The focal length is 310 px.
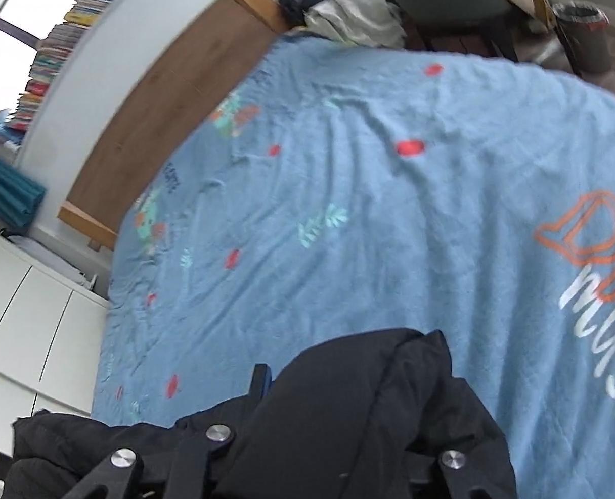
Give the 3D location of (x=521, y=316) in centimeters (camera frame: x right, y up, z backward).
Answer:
(16.3, -4.4, -19.0)

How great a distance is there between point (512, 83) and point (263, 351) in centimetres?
52.0

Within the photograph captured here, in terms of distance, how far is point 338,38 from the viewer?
98.2 cm

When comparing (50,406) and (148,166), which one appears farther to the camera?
(148,166)

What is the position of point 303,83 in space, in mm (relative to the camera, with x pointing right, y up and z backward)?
(-6, 536, -894)

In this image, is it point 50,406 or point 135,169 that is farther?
point 135,169

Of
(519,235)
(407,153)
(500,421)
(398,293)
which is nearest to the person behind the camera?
(500,421)

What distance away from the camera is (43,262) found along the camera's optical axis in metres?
1.333

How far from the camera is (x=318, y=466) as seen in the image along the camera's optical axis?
0.060 metres

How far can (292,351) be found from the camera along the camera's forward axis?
34.1cm

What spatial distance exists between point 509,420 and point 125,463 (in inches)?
8.72

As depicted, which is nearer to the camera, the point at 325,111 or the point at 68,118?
the point at 325,111

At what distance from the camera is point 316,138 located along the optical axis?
60.1cm

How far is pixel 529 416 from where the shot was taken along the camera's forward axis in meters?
0.146

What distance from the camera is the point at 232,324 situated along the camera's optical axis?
0.456 meters

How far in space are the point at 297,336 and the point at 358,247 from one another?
0.409ft

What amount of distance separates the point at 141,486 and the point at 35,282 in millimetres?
1783

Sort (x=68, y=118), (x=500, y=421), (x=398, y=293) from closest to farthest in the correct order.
(x=500, y=421), (x=398, y=293), (x=68, y=118)

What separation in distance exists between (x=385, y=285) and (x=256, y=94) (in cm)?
96.6

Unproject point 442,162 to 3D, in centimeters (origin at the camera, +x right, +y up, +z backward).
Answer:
(16.0, 10.6, -33.4)

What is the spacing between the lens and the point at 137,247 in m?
1.164

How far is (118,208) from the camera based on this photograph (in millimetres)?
1433

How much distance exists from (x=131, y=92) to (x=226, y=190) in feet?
2.998
